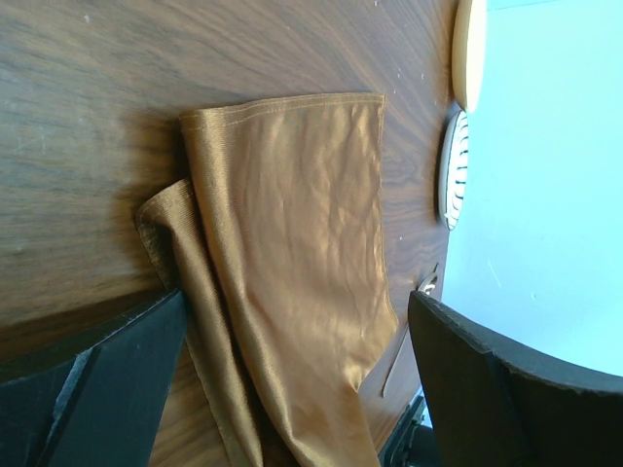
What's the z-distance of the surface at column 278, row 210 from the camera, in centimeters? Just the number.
21.5
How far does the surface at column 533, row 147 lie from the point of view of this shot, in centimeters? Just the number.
73.7
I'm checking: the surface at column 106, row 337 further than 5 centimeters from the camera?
Yep.
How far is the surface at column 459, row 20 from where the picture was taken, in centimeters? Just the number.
55.6
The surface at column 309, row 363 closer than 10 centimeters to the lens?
Nope.
